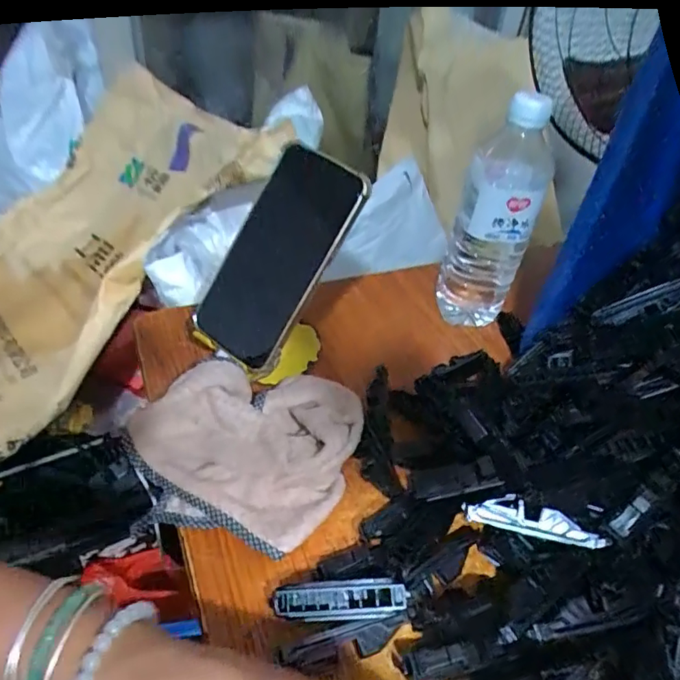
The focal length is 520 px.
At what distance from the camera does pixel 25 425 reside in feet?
2.069

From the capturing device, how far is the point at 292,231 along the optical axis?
0.398 m

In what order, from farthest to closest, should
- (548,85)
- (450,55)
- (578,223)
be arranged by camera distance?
(450,55), (548,85), (578,223)

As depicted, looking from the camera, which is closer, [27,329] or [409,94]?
[27,329]

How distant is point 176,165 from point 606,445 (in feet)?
2.655

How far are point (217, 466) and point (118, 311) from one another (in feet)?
1.321

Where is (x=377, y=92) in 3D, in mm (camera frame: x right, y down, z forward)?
(112, -744, 1574)

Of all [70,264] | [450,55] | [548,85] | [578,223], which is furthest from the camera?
[450,55]

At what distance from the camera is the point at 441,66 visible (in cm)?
99.1

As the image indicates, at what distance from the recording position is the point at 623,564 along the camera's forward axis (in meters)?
0.306

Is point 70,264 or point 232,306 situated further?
point 70,264

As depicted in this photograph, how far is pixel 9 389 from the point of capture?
68.9cm

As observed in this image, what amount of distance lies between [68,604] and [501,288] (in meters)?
0.429

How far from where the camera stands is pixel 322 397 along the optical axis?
1.348ft

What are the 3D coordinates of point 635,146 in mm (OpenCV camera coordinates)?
(192, -126, 341)

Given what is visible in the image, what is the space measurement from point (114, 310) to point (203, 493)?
41.0cm

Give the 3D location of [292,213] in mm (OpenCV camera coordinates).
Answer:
(-35, -93, 387)

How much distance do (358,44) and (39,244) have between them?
1.040 metres

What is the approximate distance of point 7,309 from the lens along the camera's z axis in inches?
33.77

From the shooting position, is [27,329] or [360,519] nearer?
[360,519]

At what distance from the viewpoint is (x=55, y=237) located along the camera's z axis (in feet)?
3.018

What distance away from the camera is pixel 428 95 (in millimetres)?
1002

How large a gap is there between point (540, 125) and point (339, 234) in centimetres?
19.4
